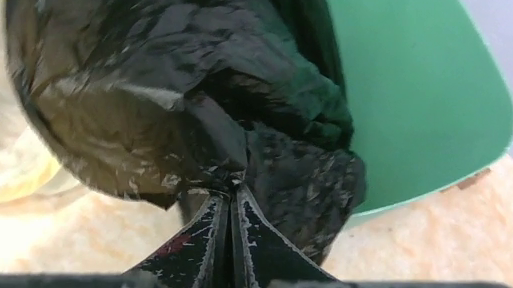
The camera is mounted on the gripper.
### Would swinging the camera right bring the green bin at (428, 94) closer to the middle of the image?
Yes

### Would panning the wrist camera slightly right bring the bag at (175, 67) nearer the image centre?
No

